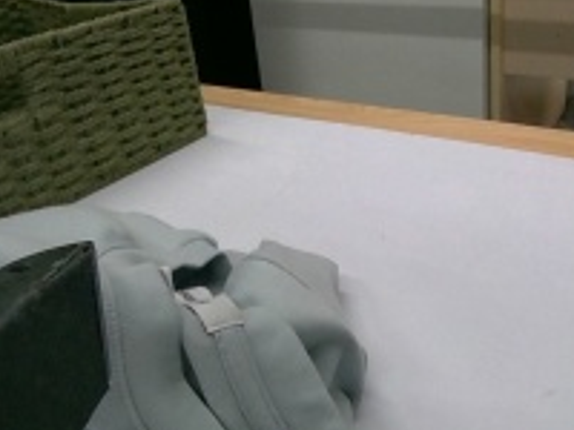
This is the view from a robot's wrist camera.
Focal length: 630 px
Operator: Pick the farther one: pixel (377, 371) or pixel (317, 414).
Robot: pixel (377, 371)
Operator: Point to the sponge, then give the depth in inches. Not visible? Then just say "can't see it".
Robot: can't see it
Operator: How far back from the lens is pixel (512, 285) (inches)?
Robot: 12.1 in
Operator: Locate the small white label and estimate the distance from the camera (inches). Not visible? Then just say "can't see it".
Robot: (208, 313), 8.2 in
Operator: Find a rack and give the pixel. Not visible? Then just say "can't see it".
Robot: can't see it
